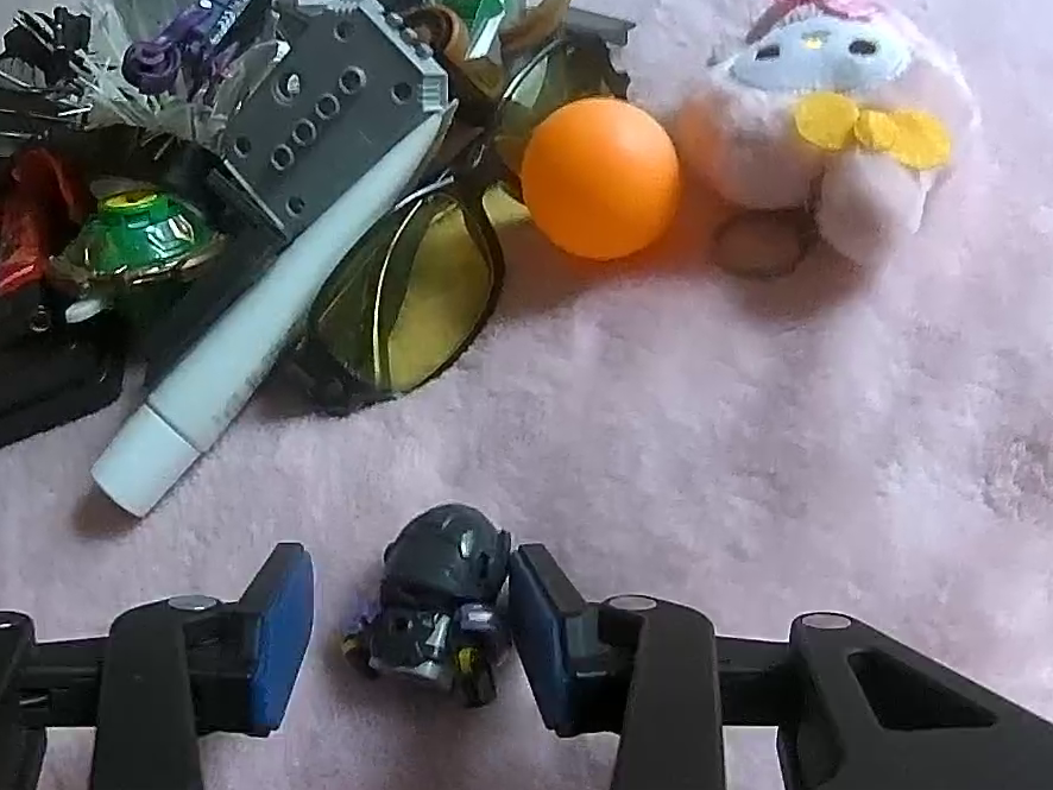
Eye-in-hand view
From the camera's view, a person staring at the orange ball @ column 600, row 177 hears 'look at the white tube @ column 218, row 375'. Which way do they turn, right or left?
Left.
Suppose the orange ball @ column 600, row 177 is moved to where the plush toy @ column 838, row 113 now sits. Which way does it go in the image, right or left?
Right.
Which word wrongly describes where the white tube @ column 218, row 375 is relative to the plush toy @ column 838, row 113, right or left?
Right.
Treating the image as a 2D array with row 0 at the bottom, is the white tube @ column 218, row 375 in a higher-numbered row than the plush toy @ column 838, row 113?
No.
